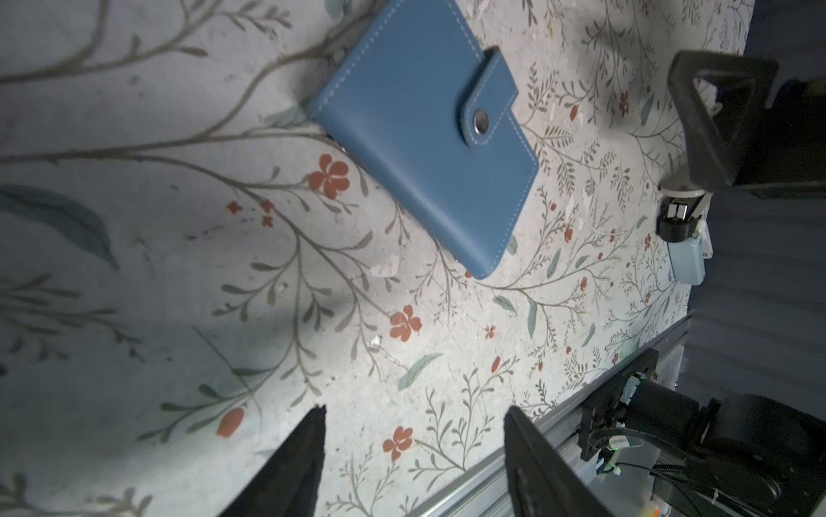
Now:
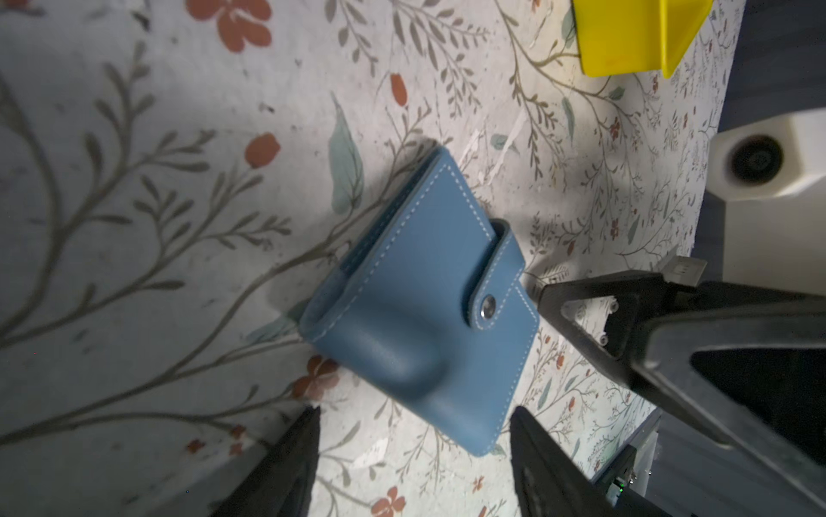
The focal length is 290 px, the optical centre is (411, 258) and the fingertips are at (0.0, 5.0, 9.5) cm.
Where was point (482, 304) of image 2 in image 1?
[474, 116]
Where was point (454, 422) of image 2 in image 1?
[454, 234]
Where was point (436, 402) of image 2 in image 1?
[434, 209]
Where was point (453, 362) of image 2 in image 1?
[449, 171]
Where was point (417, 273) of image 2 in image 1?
[407, 67]
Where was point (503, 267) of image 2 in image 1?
[494, 88]
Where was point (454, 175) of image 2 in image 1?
out of view
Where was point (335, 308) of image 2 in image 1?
[330, 84]
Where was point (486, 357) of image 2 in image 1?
[483, 176]
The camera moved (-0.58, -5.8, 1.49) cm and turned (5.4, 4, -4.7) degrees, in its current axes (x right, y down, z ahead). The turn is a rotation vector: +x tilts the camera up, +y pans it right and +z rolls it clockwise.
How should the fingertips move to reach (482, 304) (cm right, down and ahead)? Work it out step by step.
In image 1: (474, 116)
Lens distortion: small, but non-square pixels can throw off triangulation
Estimated depth ≈ 11.0 cm
Right of the camera = (x - centre x) · depth / focal length = (482 - 411) · 11.0 / 290 = 2.7 cm
Down from the camera = (y - centre y) · depth / focal length = (304 - 258) · 11.0 / 290 = 1.7 cm
From the fingertips = (right, down, depth) - fingertips = (2.7, 1.7, 11.0) - (0.0, 5.0, 9.5) = (2.7, -3.3, 1.5) cm
Between the fingers? no
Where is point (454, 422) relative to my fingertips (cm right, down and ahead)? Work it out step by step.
In image 1: (454, 234)
Lens distortion: small, but non-square pixels can throw off triangulation
Estimated depth ≈ 11.0 cm
Right of the camera ≈ 1.6 cm
Down from the camera ≈ 5.8 cm
From the fingertips = (right, down, depth) - fingertips = (1.6, 5.8, 11.0) - (0.0, 5.0, 9.5) = (1.6, 0.8, 1.5) cm
Between the fingers? maybe
